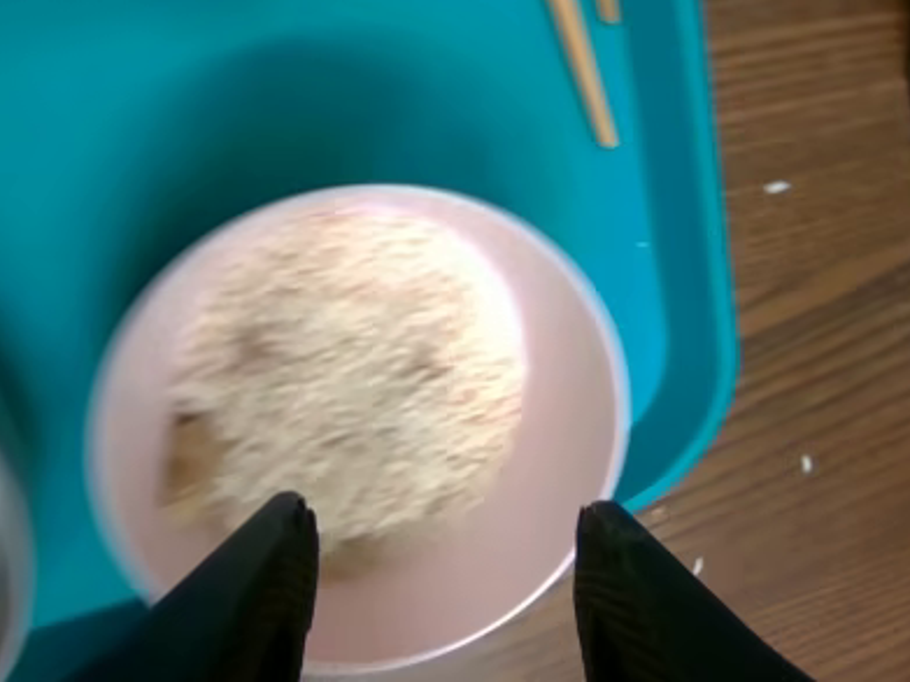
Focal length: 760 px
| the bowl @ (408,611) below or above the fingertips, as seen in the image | below |
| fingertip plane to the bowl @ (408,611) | 0.065 metres |
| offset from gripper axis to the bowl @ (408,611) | left 0.010 metres / down 0.093 metres |
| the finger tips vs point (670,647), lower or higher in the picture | higher |
